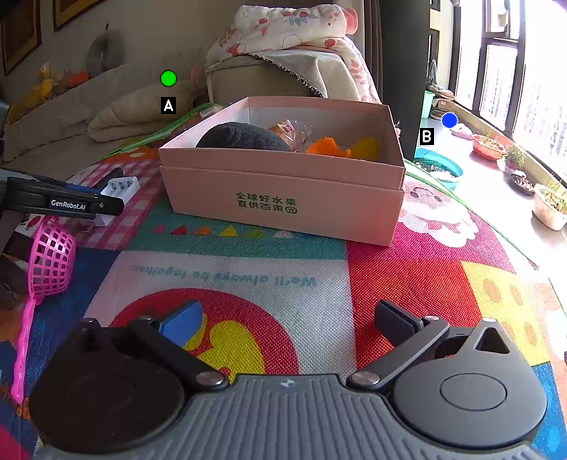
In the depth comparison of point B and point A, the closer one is point A.
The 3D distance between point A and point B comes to 113 in.
